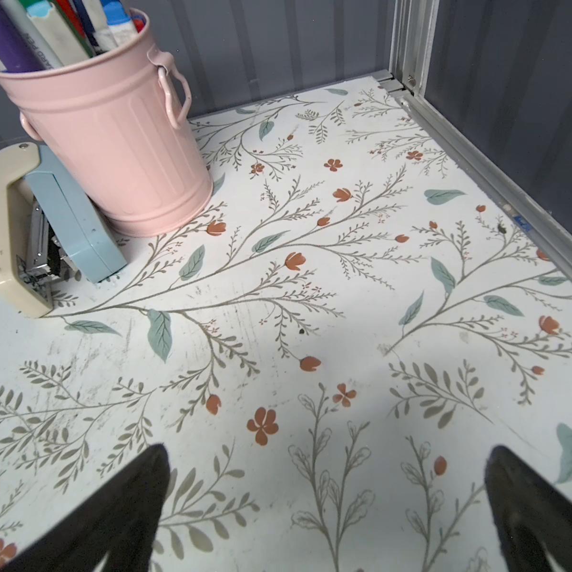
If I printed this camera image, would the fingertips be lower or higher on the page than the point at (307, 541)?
higher

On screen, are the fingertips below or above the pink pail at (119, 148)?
below

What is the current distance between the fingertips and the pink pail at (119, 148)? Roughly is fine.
9 in

